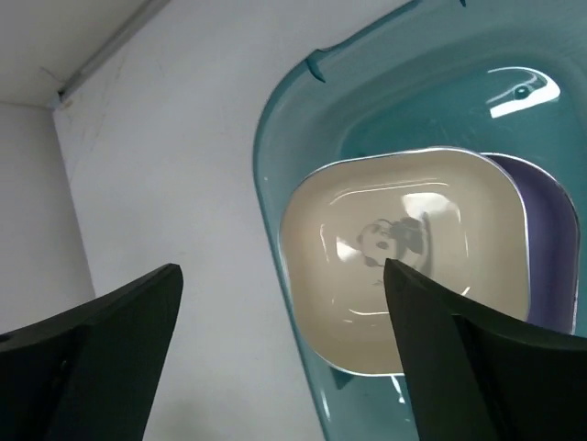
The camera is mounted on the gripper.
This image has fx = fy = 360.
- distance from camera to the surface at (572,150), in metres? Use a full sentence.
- The picture puts the surface at (572,150) at a depth of 0.24 m.
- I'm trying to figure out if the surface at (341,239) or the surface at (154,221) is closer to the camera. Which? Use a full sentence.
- Looking at the surface at (341,239) and the surface at (154,221), the camera sits closer to the surface at (341,239).
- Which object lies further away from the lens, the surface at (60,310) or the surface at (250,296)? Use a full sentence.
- Of the surface at (60,310) and the surface at (250,296), the one with the larger depth is the surface at (60,310).
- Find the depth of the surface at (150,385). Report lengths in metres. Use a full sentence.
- From the viewpoint of this photo, the surface at (150,385) is 0.12 m away.
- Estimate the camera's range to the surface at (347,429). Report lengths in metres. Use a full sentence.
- Looking through the camera, the surface at (347,429) is about 0.29 m away.
